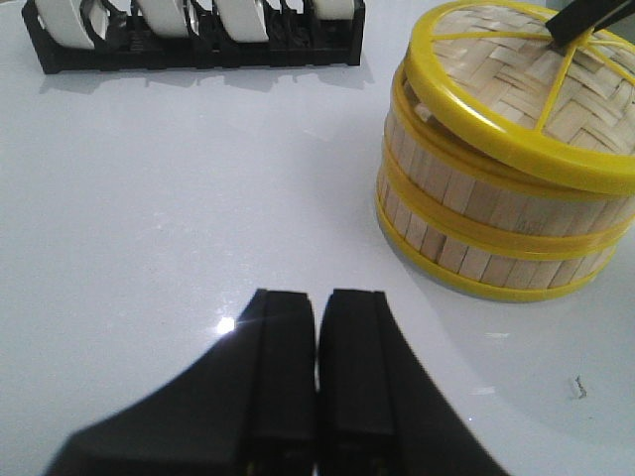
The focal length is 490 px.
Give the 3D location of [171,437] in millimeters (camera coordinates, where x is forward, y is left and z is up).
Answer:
(65, 19, -29)

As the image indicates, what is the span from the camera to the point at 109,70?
613 mm

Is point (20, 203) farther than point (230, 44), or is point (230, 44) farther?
point (230, 44)

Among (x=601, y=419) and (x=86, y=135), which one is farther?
(x=86, y=135)

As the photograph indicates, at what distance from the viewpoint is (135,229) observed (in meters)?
0.43

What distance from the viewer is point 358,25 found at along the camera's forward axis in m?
0.62

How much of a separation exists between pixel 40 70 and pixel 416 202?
507 millimetres

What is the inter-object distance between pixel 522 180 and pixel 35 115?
511 mm

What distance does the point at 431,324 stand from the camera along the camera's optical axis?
0.38 meters

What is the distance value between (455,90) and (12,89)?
52.5 centimetres

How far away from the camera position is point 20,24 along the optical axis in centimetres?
68.6

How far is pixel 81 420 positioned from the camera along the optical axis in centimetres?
31.6

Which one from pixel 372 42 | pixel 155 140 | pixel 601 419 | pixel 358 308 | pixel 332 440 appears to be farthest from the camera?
pixel 372 42

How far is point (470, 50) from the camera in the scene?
0.37 m

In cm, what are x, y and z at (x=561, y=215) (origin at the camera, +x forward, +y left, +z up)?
(33.0, -16.4, 0.0)

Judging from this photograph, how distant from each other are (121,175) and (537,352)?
0.40 m

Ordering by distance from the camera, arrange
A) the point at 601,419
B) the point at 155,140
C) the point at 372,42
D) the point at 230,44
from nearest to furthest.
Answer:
the point at 601,419 < the point at 155,140 < the point at 230,44 < the point at 372,42

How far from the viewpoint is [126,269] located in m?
0.40

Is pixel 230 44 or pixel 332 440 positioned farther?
pixel 230 44

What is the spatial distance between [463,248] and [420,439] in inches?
12.63

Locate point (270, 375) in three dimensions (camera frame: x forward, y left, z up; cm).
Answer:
(8.4, 0.8, -2.7)

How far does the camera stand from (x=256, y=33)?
1.999ft

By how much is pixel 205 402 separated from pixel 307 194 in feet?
1.34
